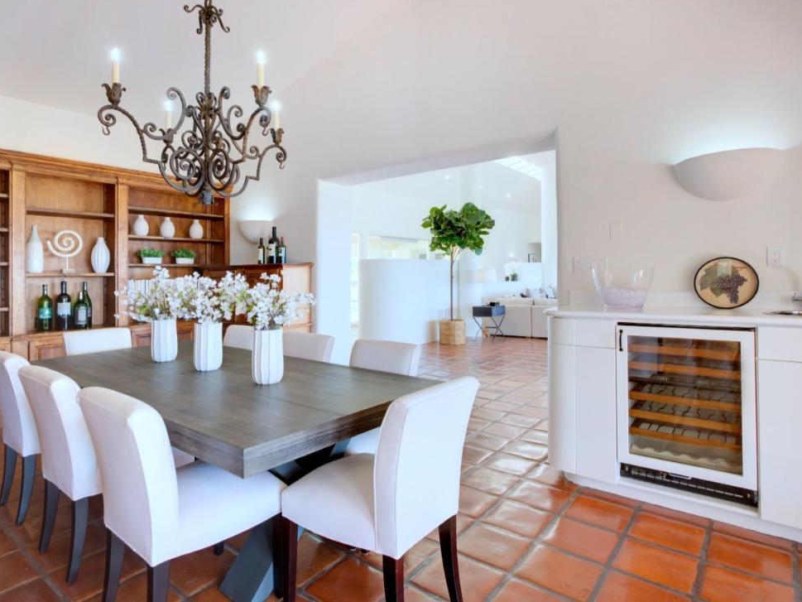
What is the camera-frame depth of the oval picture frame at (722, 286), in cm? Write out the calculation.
Opposite edges: (693, 282), (759, 282)
Physical span parallel to the image plane ≈ 36.9 cm
Span in pixels = 759 − 693 = 66 px
Focal length ≈ 460 px
Depth = focal length × physical span ÷ span in pixels = 460 × 36.9 ÷ 66 = 257.2 cm
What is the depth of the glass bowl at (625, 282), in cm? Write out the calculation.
Opposite edges: (590, 272), (653, 272)
Physical span parallel to the image plane ≈ 37.0 cm
Span in pixels = 653 − 590 = 63 px
Depth = focal length × physical span ÷ span in pixels = 460 × 37.0 ÷ 63 = 270.2 cm
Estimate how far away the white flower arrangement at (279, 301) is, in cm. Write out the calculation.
Opposite edges: (241, 302), (313, 302)
Physical span parallel to the image plane ≈ 31.8 cm
Span in pixels = 313 − 241 = 72 px
Depth = focal length × physical span ÷ span in pixels = 460 × 31.8 ÷ 72 = 203.2 cm
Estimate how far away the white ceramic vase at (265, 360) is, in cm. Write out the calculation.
Opposite edges: (267, 329), (267, 385)
Physical span parallel to the image plane ≈ 25.3 cm
Span in pixels = 385 − 329 = 56 px
Depth = focal length × physical span ÷ span in pixels = 460 × 25.3 ÷ 56 = 207.8 cm
